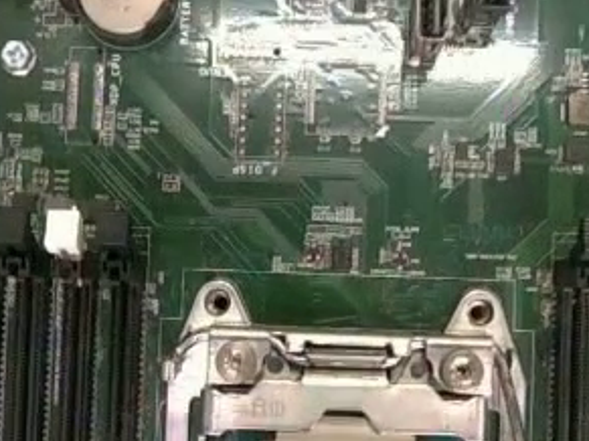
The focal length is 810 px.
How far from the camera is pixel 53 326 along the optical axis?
0.169 meters

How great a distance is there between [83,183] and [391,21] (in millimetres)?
76

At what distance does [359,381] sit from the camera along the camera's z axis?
0.536 feet

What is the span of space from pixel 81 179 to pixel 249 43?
47 mm

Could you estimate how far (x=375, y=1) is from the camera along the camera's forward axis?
18.1 cm

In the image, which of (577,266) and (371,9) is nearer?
(577,266)

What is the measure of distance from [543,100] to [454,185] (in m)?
0.027

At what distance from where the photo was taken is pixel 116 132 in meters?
0.178

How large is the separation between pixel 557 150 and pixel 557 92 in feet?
0.042

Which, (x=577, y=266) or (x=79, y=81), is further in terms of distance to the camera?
(x=79, y=81)

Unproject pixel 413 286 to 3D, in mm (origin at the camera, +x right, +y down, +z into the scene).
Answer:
(26, 14, 172)

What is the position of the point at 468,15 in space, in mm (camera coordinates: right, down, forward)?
(37, -43, 175)

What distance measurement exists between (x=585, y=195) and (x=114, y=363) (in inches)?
4.22

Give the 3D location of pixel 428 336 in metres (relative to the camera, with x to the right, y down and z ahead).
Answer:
(0.028, 0.024, 0.167)

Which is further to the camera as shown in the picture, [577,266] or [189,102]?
[189,102]

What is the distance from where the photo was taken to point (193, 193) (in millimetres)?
175

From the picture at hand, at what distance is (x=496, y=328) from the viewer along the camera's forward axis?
16.9cm

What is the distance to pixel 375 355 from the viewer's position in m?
0.165

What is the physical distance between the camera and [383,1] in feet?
0.592

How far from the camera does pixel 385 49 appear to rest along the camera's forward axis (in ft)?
0.587
